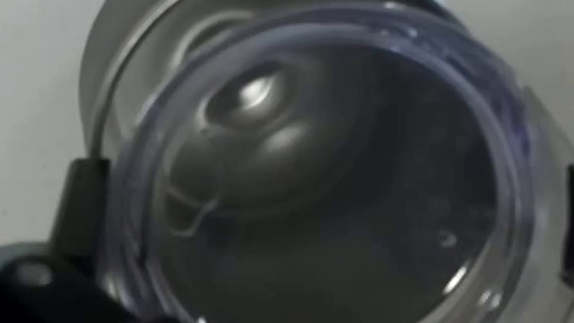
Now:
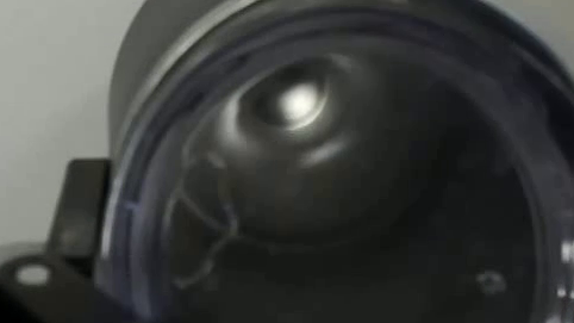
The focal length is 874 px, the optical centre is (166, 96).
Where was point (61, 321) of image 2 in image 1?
on the gripper
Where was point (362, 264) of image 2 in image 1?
moved
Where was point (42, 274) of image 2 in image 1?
on the gripper
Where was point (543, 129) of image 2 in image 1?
moved
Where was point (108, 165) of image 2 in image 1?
on the gripper
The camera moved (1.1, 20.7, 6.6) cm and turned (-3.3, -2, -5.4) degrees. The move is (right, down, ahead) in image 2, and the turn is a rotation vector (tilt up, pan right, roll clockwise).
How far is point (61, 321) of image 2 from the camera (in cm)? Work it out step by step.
Match in image 1: it moves with the camera, so can't triangulate
Estimated depth ≈ 10.4 cm
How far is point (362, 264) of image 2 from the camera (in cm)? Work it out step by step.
Match in image 1: it moved, so can't triangulate
Estimated depth ≈ 18.8 cm
